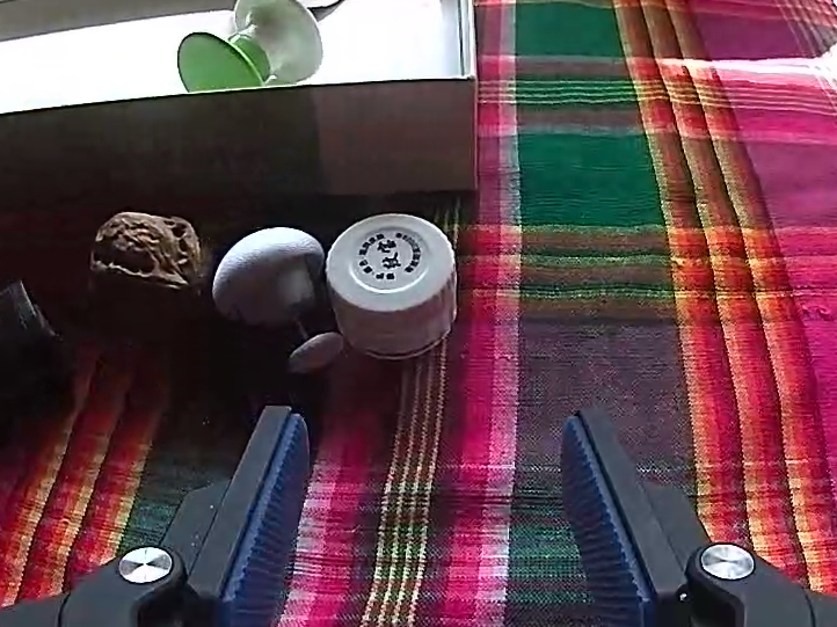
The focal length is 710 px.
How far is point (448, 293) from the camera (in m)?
0.14
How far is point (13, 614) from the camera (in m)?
0.07
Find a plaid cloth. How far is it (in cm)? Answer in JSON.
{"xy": [795, 211], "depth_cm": 17.4}
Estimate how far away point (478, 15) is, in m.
0.24
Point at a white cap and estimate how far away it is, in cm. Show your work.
Location: (390, 274)
Edges: (391, 213), (391, 357)
Apparent size = 357 - 213 = 144 px
Real size ≈ 3.1 cm
Distance from the camera = focal length * real size / apparent size = 710 * 3.1 / 144 = 15.3 cm
